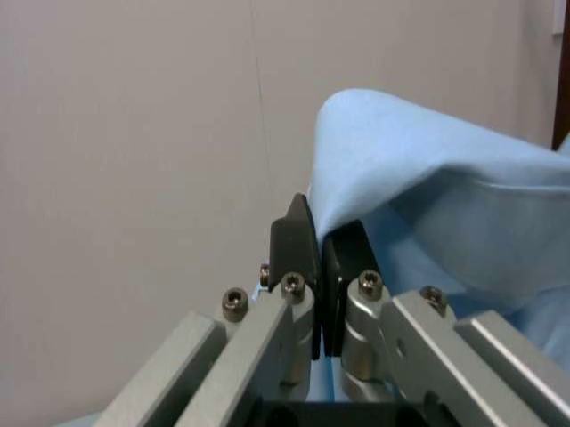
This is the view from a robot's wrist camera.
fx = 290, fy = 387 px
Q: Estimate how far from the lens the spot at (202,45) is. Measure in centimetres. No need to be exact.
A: approximately 66 centimetres
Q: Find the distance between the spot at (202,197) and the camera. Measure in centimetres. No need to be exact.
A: approximately 72 centimetres
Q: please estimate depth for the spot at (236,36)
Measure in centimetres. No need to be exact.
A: approximately 66 centimetres
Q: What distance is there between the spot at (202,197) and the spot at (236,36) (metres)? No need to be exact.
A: approximately 0.30 metres
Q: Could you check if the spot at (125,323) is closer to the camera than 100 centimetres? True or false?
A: true
